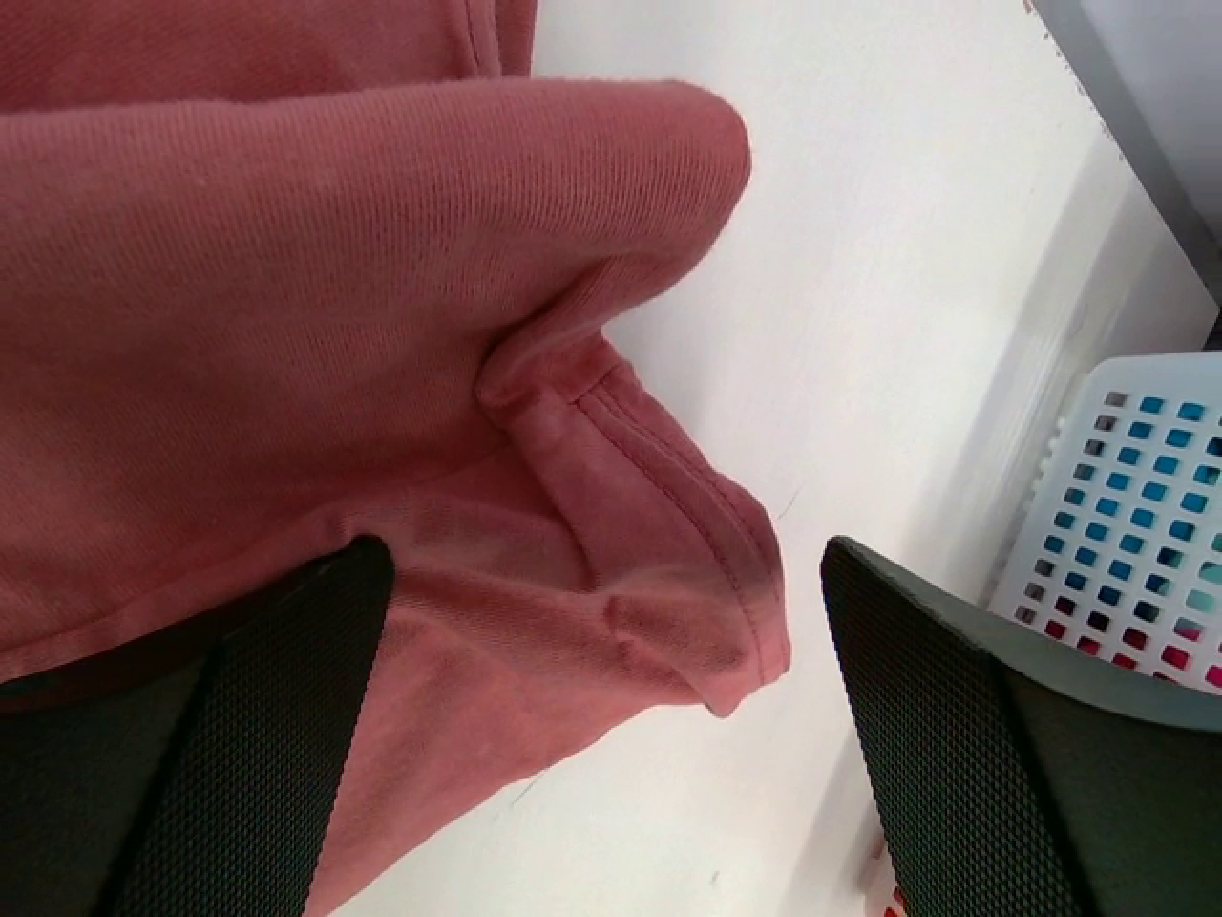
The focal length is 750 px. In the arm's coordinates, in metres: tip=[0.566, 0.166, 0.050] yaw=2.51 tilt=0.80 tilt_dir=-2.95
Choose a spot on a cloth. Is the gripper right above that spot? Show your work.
Cloth: at (319, 262)
Going straight down, the gripper lands at: (599, 547)
Error right in the image: about -0.052 m
Error up in the image: about 0.057 m
Image right, in the arm's axes = (cos(yaw), sin(yaw)) = (cos(2.51), sin(2.51)) = (-0.807, 0.590)
Image up, in the arm's axes = (-sin(yaw), cos(yaw)) = (-0.590, -0.807)
Move = error right * image right + error up * image up = -0.052 * (-0.807, 0.590) + 0.057 * (-0.590, -0.807) = (0.008, -0.077) m
Target = tip + move = (0.566, 0.166) + (0.008, -0.077) = (0.574, 0.089) m
Distance to move = sqrt(0.008^2 + (-0.077)^2) = 0.077 m
Lined up (within 0.02 m)? 0.077 >= 0.02, so no
